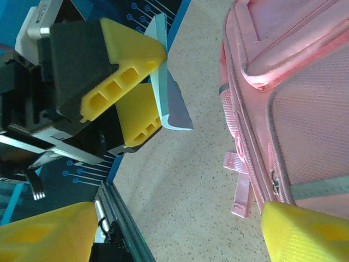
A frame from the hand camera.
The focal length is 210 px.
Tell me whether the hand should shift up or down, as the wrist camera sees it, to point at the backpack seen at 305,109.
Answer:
Up
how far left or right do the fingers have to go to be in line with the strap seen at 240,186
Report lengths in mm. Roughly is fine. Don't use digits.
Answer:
Ninety millimetres right
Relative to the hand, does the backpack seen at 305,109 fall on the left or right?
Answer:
Right
